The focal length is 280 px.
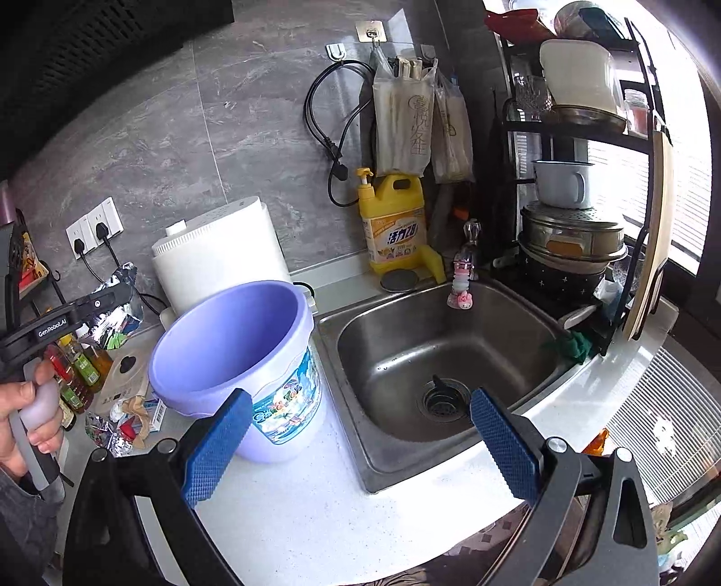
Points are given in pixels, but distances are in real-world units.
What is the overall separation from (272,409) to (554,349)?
40.1 centimetres

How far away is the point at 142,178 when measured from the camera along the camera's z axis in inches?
15.65

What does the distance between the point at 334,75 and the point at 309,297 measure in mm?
480

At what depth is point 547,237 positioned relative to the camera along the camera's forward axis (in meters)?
0.374

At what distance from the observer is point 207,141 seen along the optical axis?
16.53 inches

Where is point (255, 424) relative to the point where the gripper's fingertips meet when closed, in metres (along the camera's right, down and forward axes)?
(-0.101, 0.074, 0.105)

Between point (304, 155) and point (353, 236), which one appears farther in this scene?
point (353, 236)

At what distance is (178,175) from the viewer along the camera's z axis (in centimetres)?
43.0

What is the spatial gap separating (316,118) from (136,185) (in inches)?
16.18

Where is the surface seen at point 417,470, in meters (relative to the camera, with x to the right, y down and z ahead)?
(0.062, 0.174, 0.257)

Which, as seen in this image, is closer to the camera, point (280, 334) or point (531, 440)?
point (531, 440)

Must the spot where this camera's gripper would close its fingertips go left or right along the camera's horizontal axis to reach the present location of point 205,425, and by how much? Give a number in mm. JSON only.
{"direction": "left", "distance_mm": 53}

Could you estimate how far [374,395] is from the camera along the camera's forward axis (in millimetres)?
552

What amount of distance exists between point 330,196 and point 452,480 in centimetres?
52.9

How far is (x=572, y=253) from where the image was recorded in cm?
33.4

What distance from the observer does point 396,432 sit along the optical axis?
0.484m

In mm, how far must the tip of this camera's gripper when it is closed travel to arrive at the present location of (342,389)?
264

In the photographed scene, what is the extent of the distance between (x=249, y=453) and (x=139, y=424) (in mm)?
255

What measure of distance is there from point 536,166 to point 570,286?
0.235 metres

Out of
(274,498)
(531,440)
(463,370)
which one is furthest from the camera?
(463,370)

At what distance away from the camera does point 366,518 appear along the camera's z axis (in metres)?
0.225

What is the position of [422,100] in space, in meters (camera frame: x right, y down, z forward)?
(0.122, -0.412, 0.426)

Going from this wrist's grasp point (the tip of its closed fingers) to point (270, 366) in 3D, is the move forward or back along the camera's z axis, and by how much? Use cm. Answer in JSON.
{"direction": "forward", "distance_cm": 8.0}

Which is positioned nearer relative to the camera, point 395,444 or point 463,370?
point 395,444

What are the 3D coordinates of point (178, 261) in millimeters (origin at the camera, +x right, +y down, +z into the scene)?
(-245, -64, 312)

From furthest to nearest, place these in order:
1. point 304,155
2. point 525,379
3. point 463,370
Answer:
1. point 463,370
2. point 304,155
3. point 525,379

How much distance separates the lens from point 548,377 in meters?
0.315
